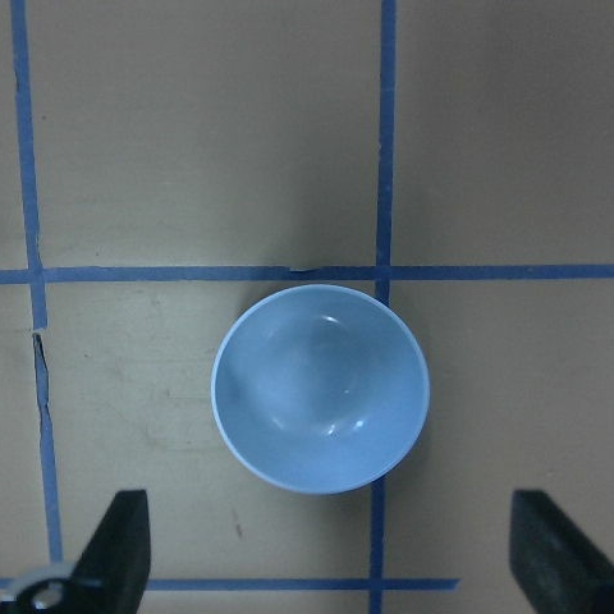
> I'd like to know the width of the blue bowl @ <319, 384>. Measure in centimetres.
13.8 centimetres.
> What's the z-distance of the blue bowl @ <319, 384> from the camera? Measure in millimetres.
426 millimetres.
